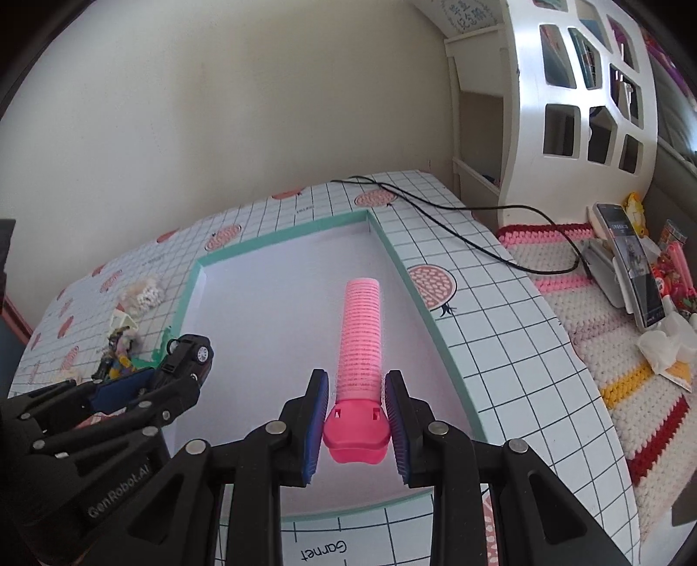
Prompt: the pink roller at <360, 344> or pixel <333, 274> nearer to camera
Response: The pink roller at <360, 344>

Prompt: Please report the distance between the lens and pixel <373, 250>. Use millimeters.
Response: About 294 mm

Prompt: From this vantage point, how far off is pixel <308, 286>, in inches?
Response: About 10.6 in

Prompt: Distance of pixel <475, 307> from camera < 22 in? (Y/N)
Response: Y

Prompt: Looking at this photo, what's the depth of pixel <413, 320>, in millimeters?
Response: About 218 mm

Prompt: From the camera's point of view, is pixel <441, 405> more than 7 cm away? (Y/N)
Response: Y

